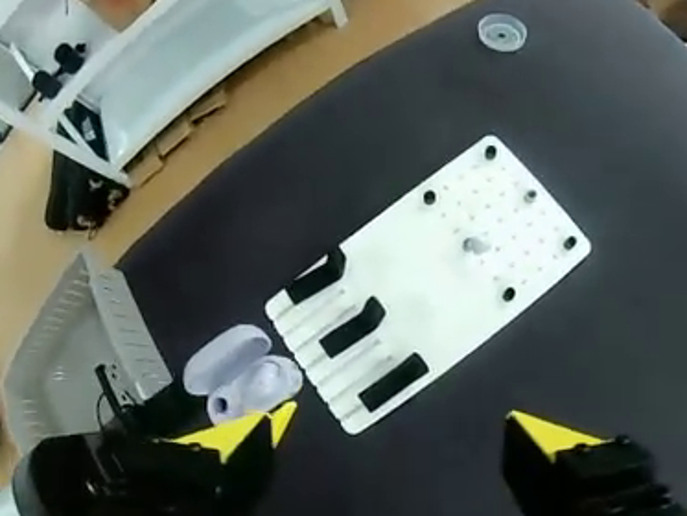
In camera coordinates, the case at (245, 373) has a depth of 0.179 metres.
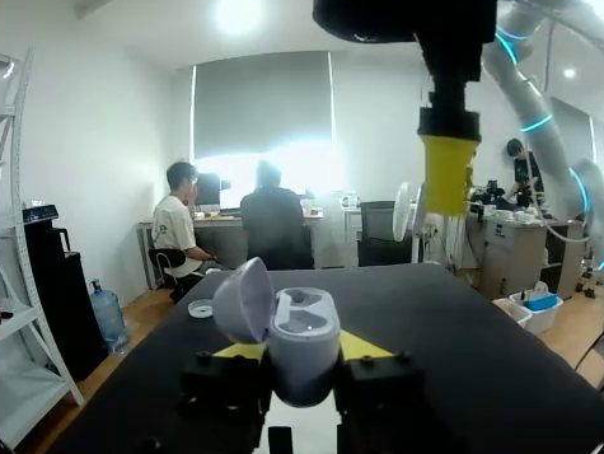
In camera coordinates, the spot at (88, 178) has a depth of 1.558 metres.
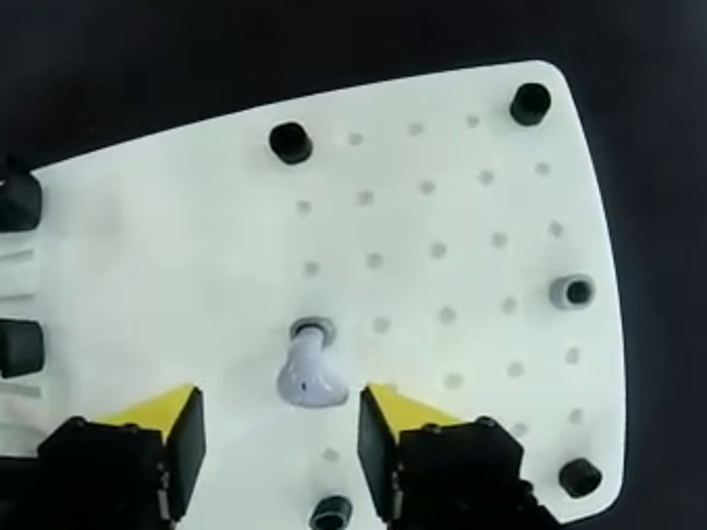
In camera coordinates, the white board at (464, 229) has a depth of 0.135 metres.
